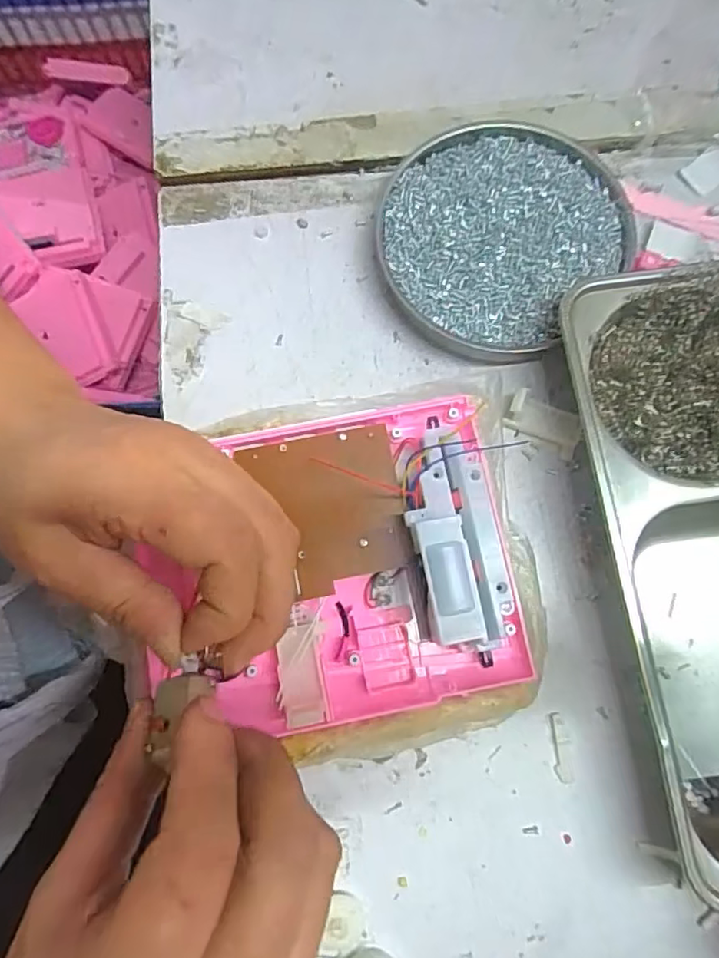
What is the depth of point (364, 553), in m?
0.240
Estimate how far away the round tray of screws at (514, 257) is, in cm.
33.0
